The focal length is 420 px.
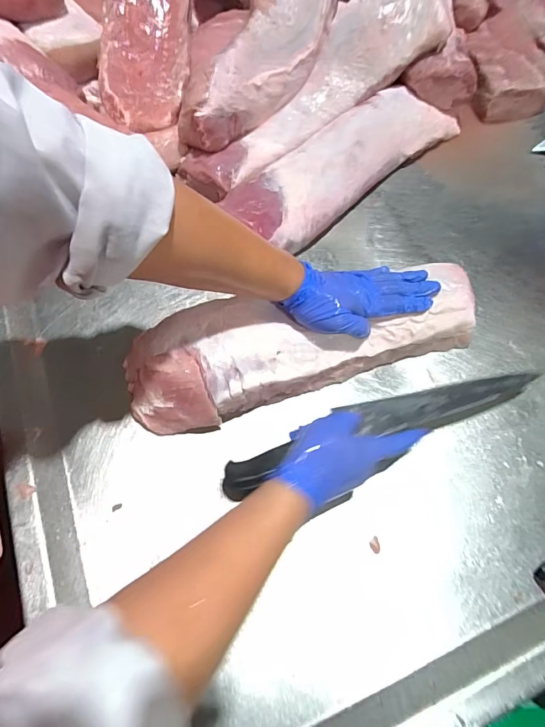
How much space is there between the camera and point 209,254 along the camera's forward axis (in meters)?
0.35

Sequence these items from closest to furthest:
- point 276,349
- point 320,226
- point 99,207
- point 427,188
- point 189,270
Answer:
point 99,207 < point 189,270 < point 276,349 < point 320,226 < point 427,188

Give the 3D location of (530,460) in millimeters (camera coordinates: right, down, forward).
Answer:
(281, 106, 459)

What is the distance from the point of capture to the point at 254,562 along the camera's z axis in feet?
1.01

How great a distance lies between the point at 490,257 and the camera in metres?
0.60

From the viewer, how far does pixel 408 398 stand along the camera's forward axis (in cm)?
45.6

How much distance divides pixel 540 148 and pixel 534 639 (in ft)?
2.38

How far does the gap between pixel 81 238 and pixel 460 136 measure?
0.71 meters

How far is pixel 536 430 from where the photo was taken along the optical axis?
0.47m

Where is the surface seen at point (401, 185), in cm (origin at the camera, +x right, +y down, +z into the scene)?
(20.4, -28.3, 67.0)

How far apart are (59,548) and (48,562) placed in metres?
0.01

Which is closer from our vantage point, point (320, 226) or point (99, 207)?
point (99, 207)

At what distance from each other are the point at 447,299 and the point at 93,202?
394 millimetres

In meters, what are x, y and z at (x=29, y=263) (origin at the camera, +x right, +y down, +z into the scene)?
(-0.156, -0.064, 0.269)

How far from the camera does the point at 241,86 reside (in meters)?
0.56

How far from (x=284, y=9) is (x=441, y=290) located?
0.46m

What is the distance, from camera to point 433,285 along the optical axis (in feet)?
1.60

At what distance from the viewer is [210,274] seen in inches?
14.68

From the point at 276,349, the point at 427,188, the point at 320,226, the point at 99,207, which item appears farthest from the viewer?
the point at 427,188

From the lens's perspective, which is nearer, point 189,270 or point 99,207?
point 99,207

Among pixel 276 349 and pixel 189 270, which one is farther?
pixel 276 349

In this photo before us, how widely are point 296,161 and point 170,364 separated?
36.1 centimetres

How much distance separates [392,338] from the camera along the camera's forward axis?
48.3 centimetres
